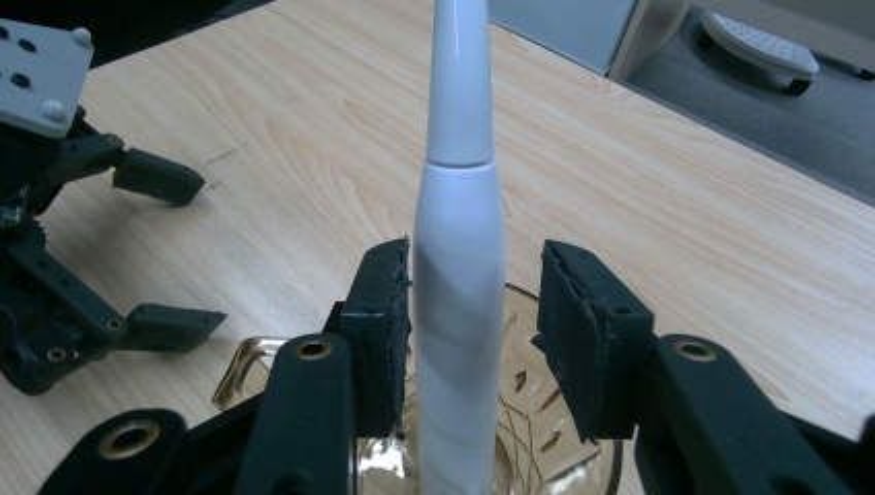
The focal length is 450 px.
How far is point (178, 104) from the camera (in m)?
0.315
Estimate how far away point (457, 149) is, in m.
0.089
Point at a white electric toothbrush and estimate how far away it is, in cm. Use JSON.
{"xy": [461, 215], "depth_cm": 9.1}
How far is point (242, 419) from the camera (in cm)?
6.5
